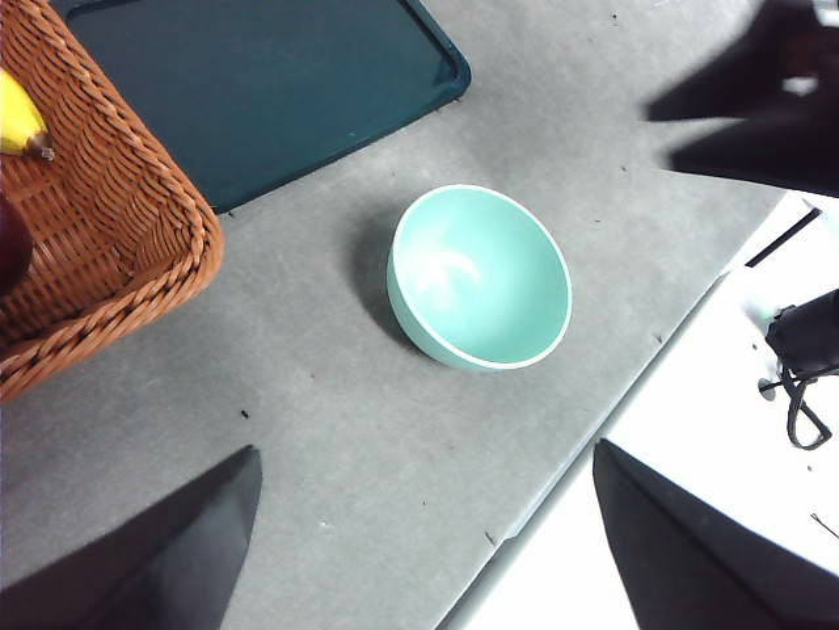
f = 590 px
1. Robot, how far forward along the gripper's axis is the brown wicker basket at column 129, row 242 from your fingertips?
199 millimetres
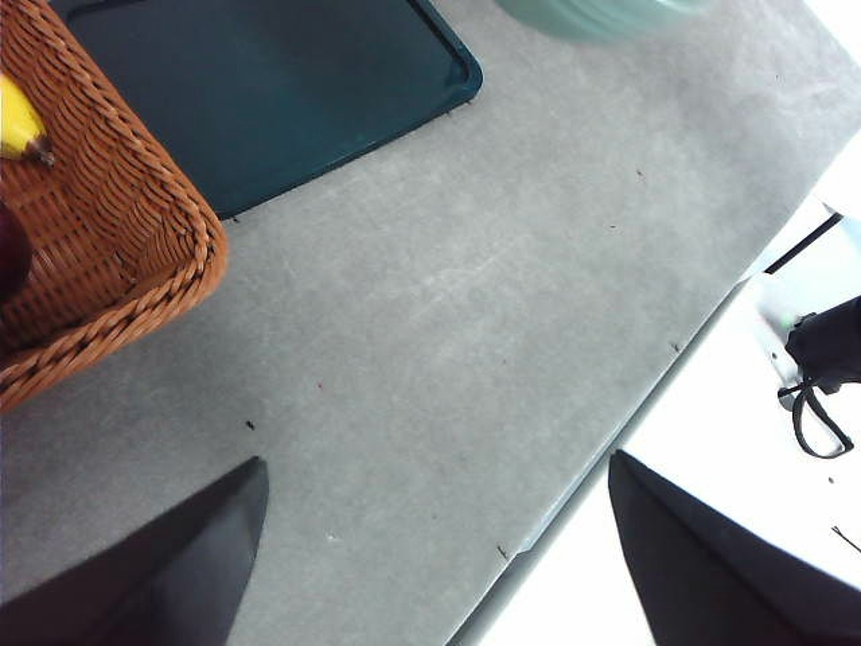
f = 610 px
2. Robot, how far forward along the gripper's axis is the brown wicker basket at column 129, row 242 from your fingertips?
197 millimetres
